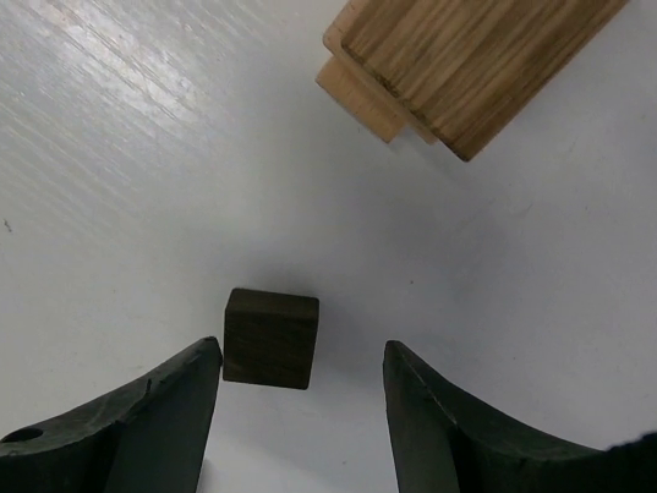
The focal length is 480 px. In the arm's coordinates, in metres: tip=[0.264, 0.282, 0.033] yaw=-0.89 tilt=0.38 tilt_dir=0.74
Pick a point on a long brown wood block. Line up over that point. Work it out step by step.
Long brown wood block: at (463, 64)
Going straight down, the gripper lands at: (301, 337)
Error right in the image ≈ 0.031 m
Error up in the image ≈ 0.083 m
Image right, in the arm's axes = (cos(yaw), sin(yaw)) = (cos(-0.89), sin(-0.89)) = (0.629, -0.777)
Image up, in the arm's axes = (-sin(yaw), cos(yaw)) = (0.777, 0.629)
Move = error right × image right + error up × image up = 0.031 × (0.629, -0.777) + 0.083 × (0.777, 0.629) = (0.084, 0.028) m
New position = tip + move = (0.264, 0.282) + (0.084, 0.028) = (0.348, 0.310) m
Length of the move = √(0.084² + 0.028²) = 0.089 m
Already lined up (within 0.02 m)? 0.089 ≥ 0.02, so no
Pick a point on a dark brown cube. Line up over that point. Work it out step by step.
Dark brown cube: at (270, 327)
Going straight down, the gripper lands at: (301, 337)
Error right in the image ≈ -0.010 m
Error up in the image ≈ 0.004 m
Image right, in the arm's axes = (cos(yaw), sin(yaw)) = (cos(-0.89), sin(-0.89)) = (0.629, -0.777)
Image up, in the arm's axes = (-sin(yaw), cos(yaw)) = (0.777, 0.629)
Move = error right × image right + error up × image up = -0.010 × (0.629, -0.777) + 0.004 × (0.777, 0.629) = (-0.003, 0.010) m
New position = tip + move = (0.264, 0.282) + (-0.003, 0.010) = (0.261, 0.292) m
Length of the move = √((-0.003)² + 0.010²) = 0.010 m
Already lined up (within 0.02 m)? 0.010 < 0.02, so yes
